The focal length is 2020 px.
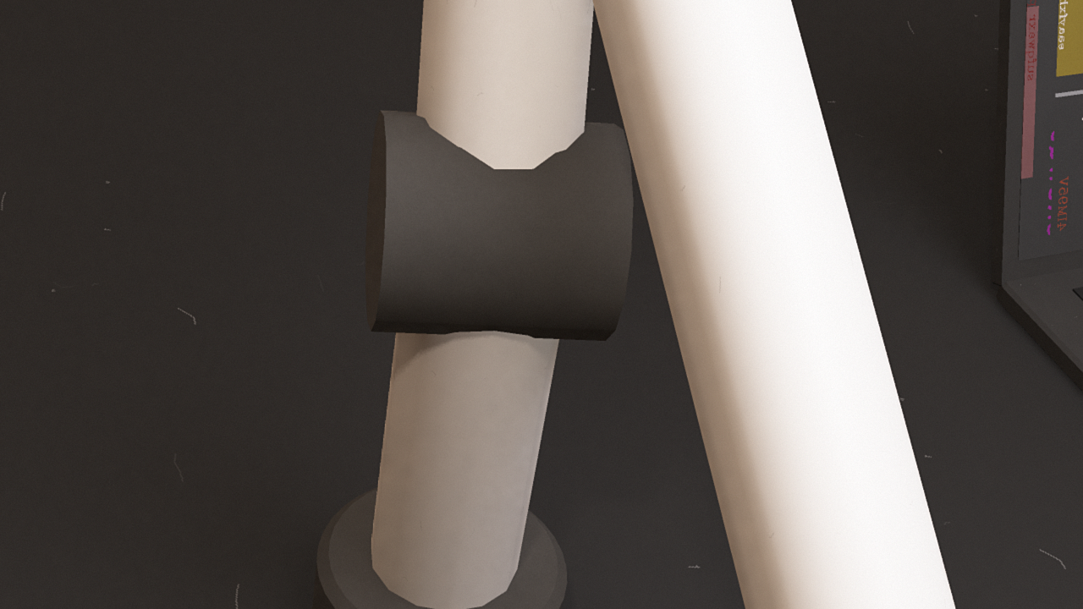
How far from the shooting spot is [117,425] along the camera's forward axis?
31.97 inches

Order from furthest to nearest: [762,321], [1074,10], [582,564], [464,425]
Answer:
[1074,10]
[582,564]
[464,425]
[762,321]

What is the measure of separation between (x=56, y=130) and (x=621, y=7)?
19.37 inches

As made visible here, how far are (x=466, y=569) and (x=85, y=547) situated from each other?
157 millimetres

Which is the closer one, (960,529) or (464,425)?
(464,425)

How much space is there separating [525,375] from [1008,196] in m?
0.378

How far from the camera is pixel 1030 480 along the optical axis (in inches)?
33.96

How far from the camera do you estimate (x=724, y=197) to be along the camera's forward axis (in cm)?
52.8

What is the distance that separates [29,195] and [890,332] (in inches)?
15.81

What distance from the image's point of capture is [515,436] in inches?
26.22

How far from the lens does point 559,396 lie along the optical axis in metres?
0.864

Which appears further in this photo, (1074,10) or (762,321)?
(1074,10)

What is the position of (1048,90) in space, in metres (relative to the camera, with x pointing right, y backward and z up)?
(0.236, -0.940, 0.100)

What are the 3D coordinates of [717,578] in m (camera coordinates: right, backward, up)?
(0.069, -0.790, -0.107)

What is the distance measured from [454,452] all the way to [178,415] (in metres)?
0.198

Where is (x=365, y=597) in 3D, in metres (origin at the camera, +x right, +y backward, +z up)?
(-0.062, -0.708, -0.103)

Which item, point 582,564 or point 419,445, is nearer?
point 419,445

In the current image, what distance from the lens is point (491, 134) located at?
60.8 centimetres

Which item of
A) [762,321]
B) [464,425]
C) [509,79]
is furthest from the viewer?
[464,425]

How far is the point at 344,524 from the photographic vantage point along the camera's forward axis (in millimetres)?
735

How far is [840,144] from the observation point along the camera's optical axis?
3.471 ft

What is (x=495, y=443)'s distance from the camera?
663 mm

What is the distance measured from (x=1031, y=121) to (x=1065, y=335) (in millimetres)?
101
